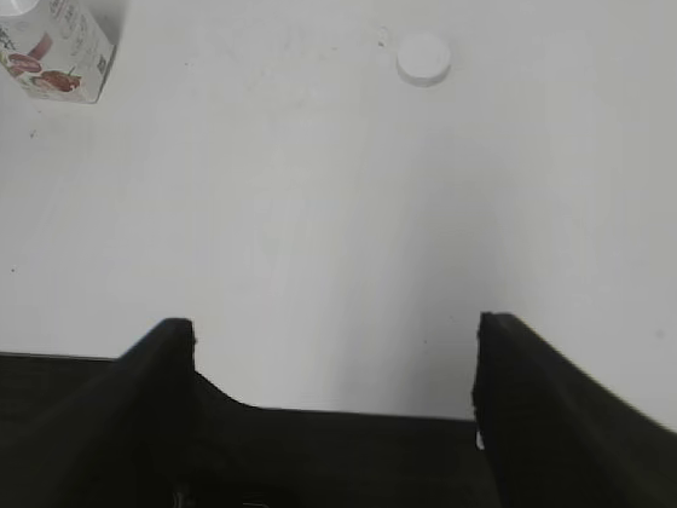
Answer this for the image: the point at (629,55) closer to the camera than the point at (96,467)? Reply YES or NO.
NO

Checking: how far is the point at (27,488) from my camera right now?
0.067 meters

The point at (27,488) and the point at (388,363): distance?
0.317 meters

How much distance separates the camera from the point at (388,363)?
0.375 meters

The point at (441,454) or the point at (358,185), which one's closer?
The point at (358,185)

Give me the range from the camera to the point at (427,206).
0.406 meters

